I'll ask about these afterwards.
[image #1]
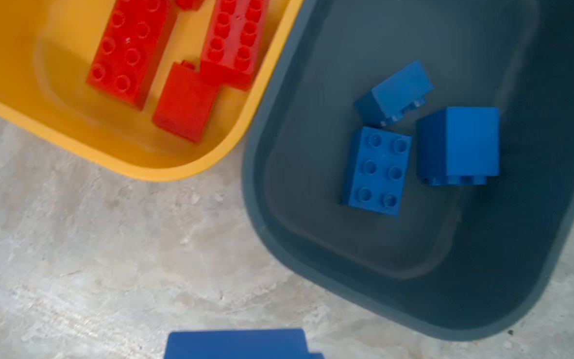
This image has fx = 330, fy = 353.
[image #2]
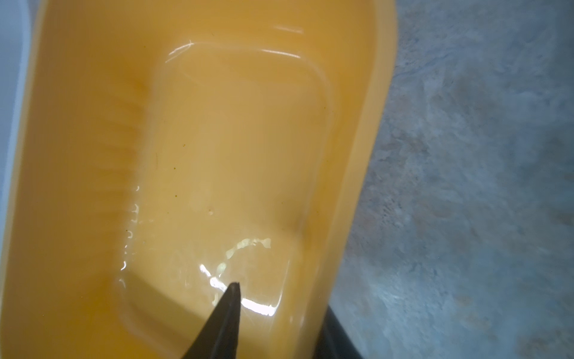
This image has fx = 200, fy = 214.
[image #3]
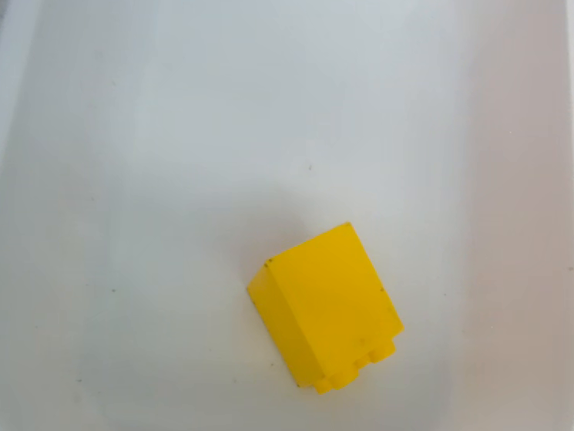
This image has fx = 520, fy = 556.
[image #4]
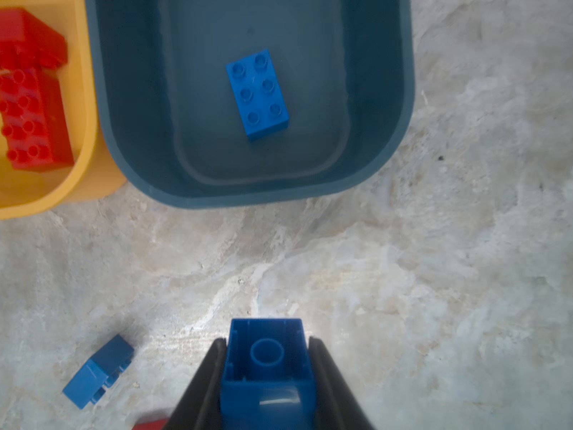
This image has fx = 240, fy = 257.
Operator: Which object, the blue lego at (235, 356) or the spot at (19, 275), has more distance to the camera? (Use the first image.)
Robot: The spot at (19, 275) is the more distant one.
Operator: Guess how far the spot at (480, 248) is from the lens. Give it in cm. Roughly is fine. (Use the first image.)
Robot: Maybe 21 centimetres.
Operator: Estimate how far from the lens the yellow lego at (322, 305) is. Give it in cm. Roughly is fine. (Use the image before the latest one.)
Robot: The depth is 16 centimetres.
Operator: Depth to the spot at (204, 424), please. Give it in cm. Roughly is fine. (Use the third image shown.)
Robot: 17 centimetres or so.
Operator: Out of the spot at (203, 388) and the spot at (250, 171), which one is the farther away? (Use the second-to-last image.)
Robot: The spot at (250, 171) is further.
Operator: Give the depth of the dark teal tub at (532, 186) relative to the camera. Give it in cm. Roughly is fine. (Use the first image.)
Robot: Approximately 20 centimetres.
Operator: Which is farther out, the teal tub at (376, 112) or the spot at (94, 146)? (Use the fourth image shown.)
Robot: The teal tub at (376, 112) is the more distant one.
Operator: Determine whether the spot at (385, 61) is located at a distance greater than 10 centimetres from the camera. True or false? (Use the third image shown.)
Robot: true
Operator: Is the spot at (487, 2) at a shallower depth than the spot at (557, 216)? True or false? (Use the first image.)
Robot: false
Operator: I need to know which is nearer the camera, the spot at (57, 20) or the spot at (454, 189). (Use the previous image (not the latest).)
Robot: That's the spot at (57, 20).
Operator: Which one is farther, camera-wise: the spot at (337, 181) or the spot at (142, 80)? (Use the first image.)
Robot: Farther: the spot at (337, 181)
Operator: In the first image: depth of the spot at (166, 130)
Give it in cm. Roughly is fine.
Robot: Depth: 21 centimetres.
